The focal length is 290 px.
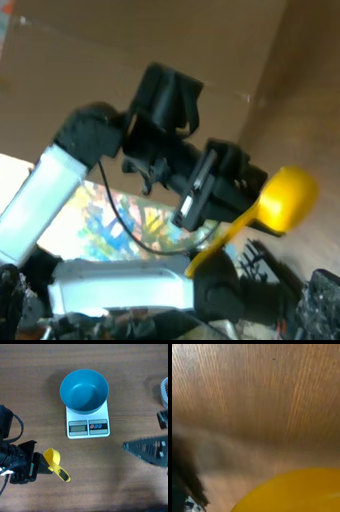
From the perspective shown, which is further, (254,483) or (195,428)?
(254,483)

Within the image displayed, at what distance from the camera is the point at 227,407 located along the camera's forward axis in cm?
28.0

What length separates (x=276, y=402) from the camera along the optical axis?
268mm

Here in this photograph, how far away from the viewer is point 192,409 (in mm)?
287

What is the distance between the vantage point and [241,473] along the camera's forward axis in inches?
17.49

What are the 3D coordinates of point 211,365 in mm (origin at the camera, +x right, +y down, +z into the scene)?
(-35, -49, 227)

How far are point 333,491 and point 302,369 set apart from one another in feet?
0.51

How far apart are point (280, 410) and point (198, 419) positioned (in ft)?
0.29

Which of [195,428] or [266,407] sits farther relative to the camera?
[195,428]

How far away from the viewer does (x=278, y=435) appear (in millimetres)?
326

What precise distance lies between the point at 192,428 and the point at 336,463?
19.2cm

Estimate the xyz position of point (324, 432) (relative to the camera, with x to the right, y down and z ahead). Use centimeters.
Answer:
(7.1, 0.4, 31.4)

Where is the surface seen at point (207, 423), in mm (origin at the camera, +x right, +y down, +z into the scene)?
(-53, -5, 310)

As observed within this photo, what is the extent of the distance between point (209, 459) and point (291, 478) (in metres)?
0.32

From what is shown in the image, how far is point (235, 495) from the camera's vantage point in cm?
56.4

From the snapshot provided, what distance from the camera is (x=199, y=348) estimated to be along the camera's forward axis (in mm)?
210

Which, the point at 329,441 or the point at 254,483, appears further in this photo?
the point at 254,483

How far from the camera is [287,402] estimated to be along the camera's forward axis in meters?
0.27

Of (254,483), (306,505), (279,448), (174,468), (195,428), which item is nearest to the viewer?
(306,505)

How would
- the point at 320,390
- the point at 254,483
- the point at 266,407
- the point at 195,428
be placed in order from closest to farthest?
the point at 320,390 < the point at 266,407 < the point at 195,428 < the point at 254,483

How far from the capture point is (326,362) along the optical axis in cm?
21.8

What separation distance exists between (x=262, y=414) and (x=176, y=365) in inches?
3.89

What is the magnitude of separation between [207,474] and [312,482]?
0.39 meters
